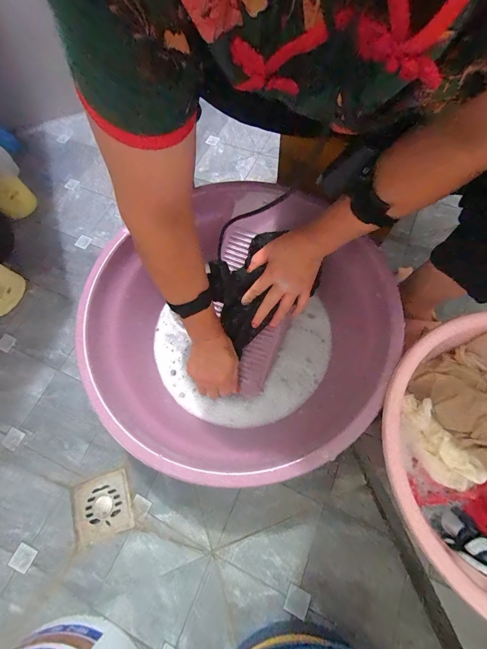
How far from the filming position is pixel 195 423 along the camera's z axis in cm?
48.1

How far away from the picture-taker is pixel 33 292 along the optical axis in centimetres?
65.9

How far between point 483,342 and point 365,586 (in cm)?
40.6

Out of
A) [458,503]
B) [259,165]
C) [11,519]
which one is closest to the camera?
[458,503]

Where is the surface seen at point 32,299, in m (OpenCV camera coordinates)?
(-0.490, -0.059, 0.655)

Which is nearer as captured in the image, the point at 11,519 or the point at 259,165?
the point at 11,519

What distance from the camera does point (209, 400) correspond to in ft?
1.71

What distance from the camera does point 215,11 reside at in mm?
164

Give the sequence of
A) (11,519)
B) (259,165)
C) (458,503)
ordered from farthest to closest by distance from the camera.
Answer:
(259,165) → (11,519) → (458,503)

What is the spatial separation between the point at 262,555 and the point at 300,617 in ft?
0.30

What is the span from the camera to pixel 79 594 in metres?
0.45

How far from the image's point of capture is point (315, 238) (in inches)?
16.24

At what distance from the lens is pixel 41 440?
0.54 metres

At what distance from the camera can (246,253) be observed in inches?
20.26

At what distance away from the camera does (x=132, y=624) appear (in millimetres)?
437

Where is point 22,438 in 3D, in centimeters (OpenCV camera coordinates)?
(-42.1, 21.8, 53.7)

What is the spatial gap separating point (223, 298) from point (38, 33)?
0.98 m

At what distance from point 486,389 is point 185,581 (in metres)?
0.53

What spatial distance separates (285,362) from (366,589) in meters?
0.36

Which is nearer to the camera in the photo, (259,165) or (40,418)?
(40,418)

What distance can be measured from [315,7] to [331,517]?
60.3 cm

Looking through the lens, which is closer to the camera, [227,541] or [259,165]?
[227,541]

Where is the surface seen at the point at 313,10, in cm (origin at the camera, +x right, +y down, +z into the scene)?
(4.0, -18.2, 16.3)
